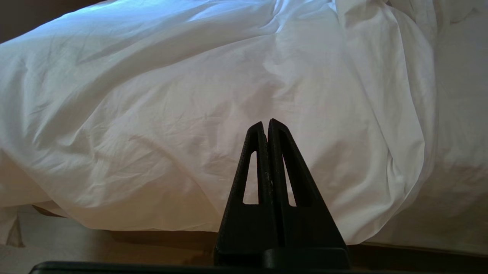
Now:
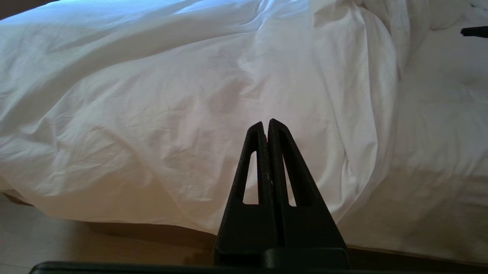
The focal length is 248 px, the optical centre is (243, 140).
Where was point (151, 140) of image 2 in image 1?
[191, 148]
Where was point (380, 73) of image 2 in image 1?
[417, 71]
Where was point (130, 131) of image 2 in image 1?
[169, 139]
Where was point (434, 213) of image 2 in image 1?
[471, 209]
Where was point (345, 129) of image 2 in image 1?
[388, 128]
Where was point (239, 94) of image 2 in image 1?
[272, 97]
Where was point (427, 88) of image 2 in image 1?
[453, 82]
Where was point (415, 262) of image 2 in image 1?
[450, 259]
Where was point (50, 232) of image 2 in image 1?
[72, 242]
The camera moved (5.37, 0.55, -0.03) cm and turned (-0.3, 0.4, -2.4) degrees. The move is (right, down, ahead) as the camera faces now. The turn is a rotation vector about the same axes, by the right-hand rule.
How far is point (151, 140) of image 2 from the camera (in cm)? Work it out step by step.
In image 1: (191, 148)
Lens distortion: small
Without the rotation = (191, 148) rotated by (0.3, -0.4, 2.4) degrees = (189, 144)
Parallax in x = 189 − 151 = 38 px
Pixels from centre = 189 − 243 = -54 px
Depth = (focal length × move right − pixels from centre × move ahead) / parallax = (248 × 5.37 − (-54) × (-0.03)) / 38 = (1331.76 − 1.62) / 38 = 1330.14 / 38 = 35.0 cm
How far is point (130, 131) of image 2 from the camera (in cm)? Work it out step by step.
In image 1: (169, 139)
Lens distortion: small
Without the rotation = (169, 139) rotated by (0.3, -0.4, 2.4) degrees = (167, 135)
Parallax in x = 167 − 130 = 37 px
Pixels from centre = 167 − 243 = -76 px
Depth = (focal length × move right − pixels from centre × move ahead) / parallax = (248 × 5.37 − (-76) × (-0.03)) / 37 = (1331.76 − 2.28) / 37 = 1329.48 / 37 = 35.9 cm
